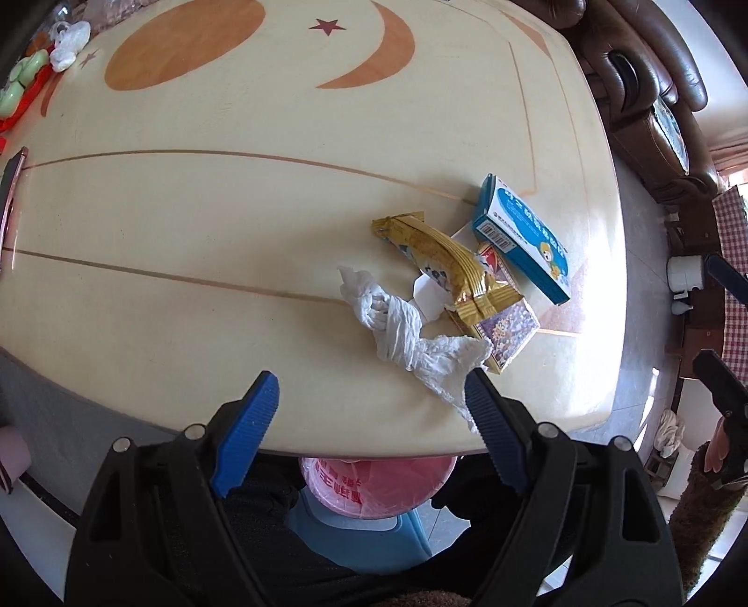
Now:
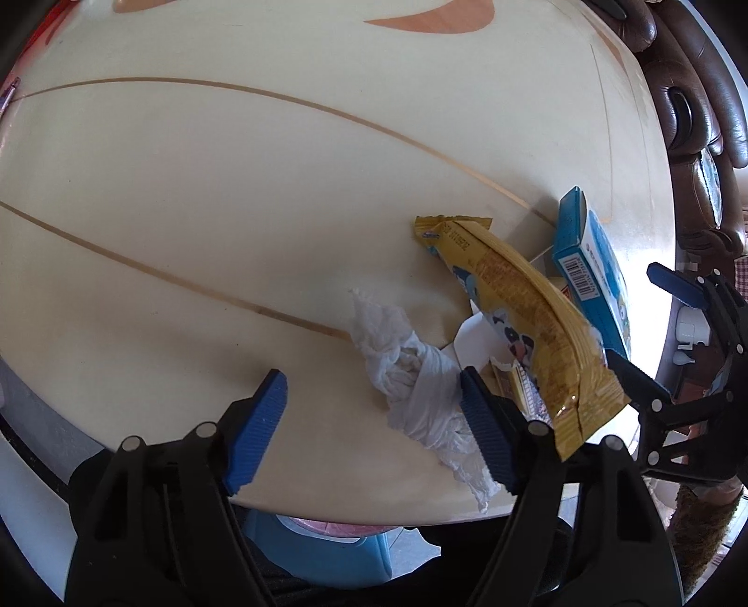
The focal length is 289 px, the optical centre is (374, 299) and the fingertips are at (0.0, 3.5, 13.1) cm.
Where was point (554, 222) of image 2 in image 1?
[476, 203]
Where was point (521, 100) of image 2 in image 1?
[442, 119]
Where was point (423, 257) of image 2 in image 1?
[383, 245]
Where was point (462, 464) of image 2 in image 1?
[443, 386]
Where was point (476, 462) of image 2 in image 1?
[454, 385]
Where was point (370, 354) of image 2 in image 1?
[354, 301]
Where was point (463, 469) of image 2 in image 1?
[445, 392]
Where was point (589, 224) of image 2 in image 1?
[498, 197]
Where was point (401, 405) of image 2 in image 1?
[382, 335]
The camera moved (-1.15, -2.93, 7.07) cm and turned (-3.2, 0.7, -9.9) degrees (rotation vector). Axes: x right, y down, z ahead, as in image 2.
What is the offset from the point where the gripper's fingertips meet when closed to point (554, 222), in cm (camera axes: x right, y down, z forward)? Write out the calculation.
In image 1: (476, 203)
Lens distortion: too large to triangulate
Estimated depth ≈ 14.5 cm
Right of the camera ≈ 10.9 cm
Down from the camera ≈ -4.7 cm
From the fingertips = (right, down, depth) − fingertips = (10.9, -4.7, 14.5) − (0.0, 3.5, 13.1) = (10.9, -8.2, 1.4) cm
Between the fingers? no
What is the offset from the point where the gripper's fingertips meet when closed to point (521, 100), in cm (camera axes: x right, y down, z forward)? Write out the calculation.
In image 1: (442, 119)
Lens distortion: too large to triangulate
Estimated depth ≈ 13.5 cm
Right of the camera ≈ 9.6 cm
Down from the camera ≈ -13.0 cm
From the fingertips = (right, down, depth) − fingertips = (9.6, -13.0, 13.5) − (0.0, 3.5, 13.1) = (9.6, -16.5, 0.4) cm
Between the fingers? no
